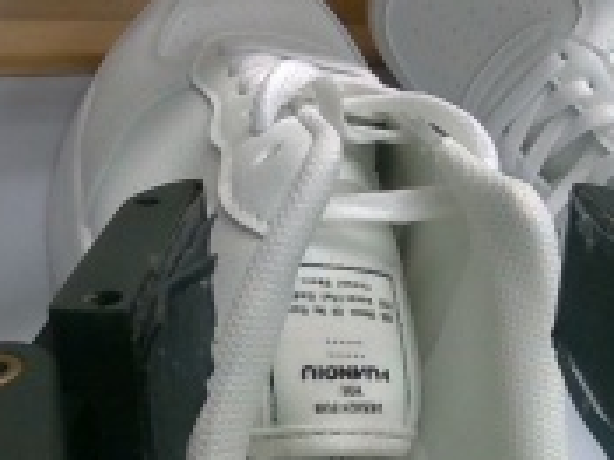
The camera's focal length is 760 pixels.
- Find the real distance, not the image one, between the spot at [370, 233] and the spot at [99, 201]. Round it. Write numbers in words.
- Seven centimetres.
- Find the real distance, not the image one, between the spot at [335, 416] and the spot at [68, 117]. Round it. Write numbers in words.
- Sixteen centimetres.
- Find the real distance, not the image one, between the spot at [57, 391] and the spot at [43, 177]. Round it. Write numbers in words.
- Nineteen centimetres.
